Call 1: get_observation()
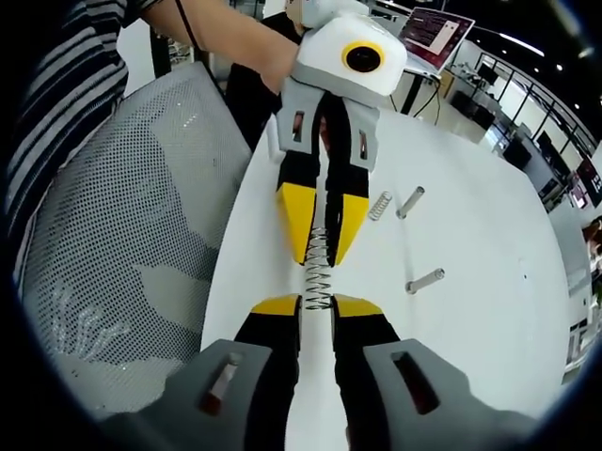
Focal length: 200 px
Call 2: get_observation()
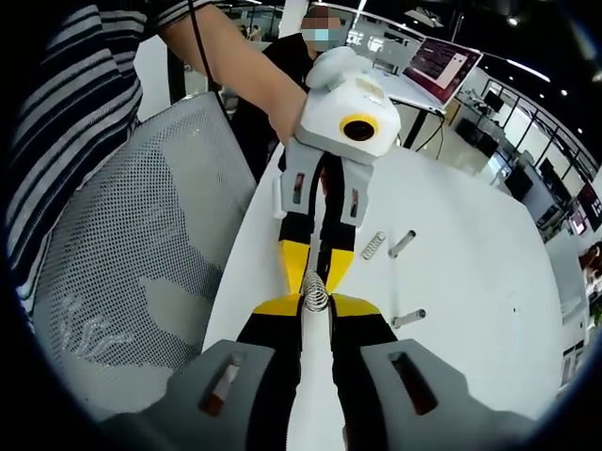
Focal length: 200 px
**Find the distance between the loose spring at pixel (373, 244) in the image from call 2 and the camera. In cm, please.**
30.5cm

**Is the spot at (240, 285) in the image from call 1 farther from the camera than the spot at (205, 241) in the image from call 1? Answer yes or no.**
No

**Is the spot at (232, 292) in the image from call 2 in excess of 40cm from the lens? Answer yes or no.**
No

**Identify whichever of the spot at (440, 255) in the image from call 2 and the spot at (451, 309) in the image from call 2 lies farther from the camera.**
The spot at (440, 255) in the image from call 2

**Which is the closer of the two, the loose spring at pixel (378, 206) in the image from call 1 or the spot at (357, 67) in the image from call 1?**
The spot at (357, 67) in the image from call 1

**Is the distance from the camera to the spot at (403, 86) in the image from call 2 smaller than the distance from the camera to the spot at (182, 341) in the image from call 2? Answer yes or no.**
No

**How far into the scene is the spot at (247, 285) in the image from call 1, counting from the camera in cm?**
19.3cm

